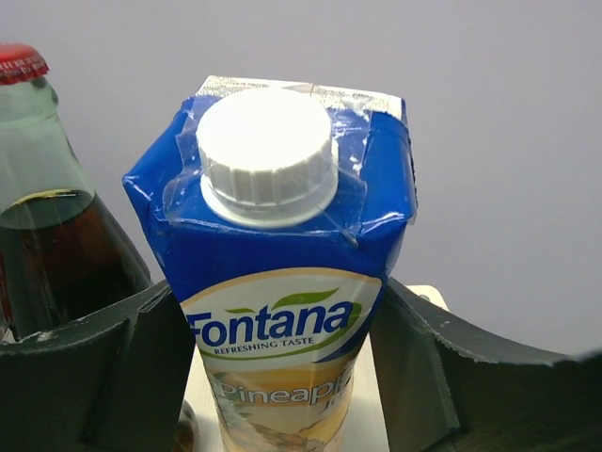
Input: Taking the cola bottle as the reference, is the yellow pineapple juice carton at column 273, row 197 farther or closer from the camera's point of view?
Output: closer
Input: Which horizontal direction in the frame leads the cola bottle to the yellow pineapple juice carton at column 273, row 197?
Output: right
